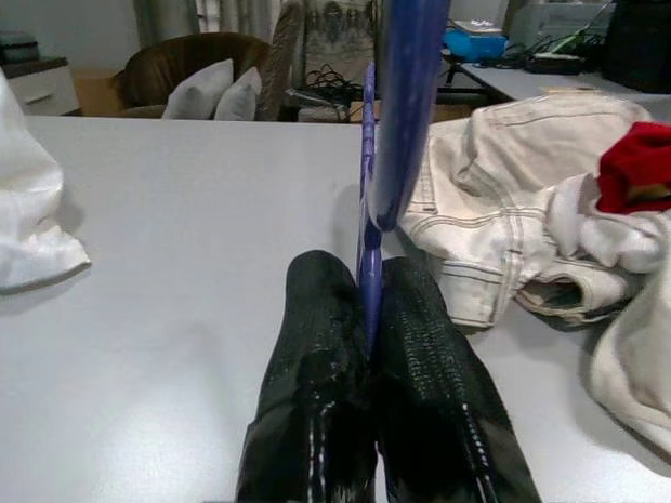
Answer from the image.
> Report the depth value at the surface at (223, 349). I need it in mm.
Approx. 229 mm.
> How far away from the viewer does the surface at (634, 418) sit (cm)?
Approx. 19.6 cm.
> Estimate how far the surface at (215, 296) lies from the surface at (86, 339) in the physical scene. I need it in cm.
Approx. 7.3 cm.
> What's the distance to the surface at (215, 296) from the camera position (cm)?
Approx. 26.8 cm.
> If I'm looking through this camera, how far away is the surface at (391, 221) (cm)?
Approx. 6.3 cm.
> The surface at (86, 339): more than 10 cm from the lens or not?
Yes.
